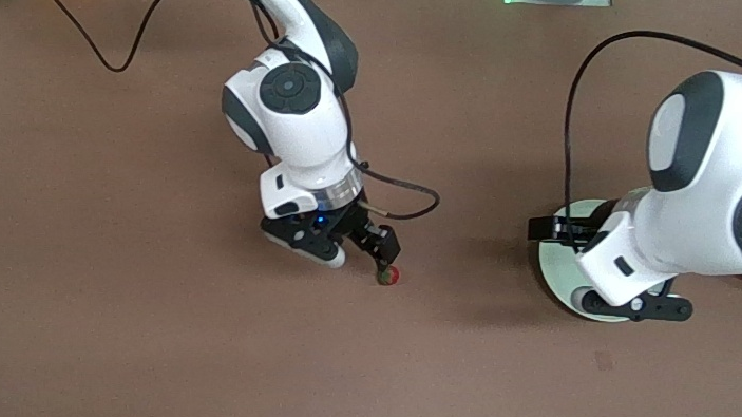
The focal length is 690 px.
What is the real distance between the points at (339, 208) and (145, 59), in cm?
54.3
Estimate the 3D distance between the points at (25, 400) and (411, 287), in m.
0.608
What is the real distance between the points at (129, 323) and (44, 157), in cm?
32.2
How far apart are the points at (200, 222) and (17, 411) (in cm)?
39.4
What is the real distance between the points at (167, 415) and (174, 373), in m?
0.062
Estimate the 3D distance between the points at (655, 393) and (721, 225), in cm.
59.0
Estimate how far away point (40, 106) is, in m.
1.182
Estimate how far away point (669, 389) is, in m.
1.028
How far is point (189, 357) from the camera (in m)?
1.042
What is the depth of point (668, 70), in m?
1.200
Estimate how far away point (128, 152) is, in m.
1.152
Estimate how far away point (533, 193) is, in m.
1.125
